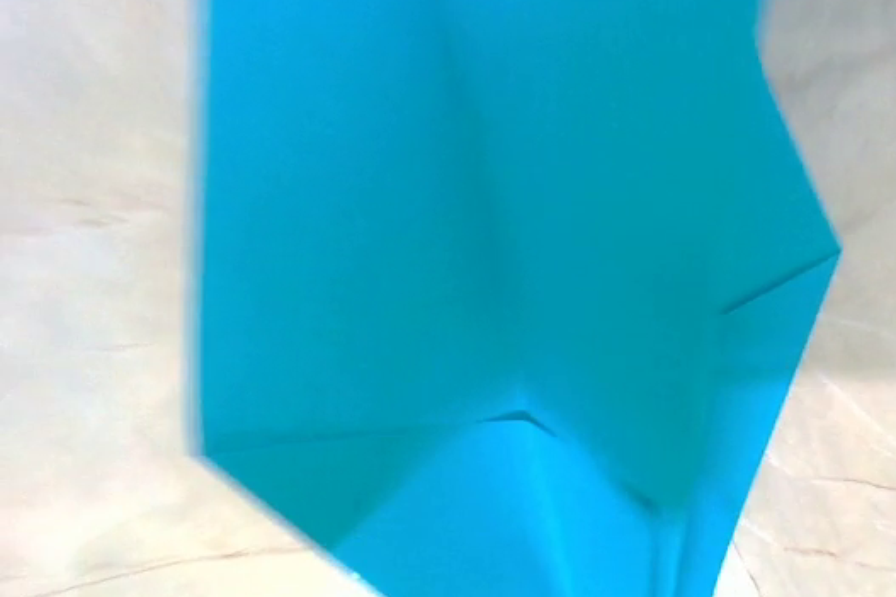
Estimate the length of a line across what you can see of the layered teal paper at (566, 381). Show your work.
Physical size ≈ 12.7 cm
Endpoints: (199, 381), (789, 381)
Size in the image = 789 - 199 = 590 px
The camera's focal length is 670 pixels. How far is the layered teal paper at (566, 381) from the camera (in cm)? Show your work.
Depth = focal length × physical size / size in the image = 670 × 12.7 / 590 = 14.4 cm
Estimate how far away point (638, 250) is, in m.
0.128
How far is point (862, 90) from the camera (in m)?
0.118
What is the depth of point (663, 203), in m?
0.126
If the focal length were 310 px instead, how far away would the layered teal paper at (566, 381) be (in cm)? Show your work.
Depth = focal length × physical size / size in the image = 310 × 12.7 / 590 = 6.7 cm
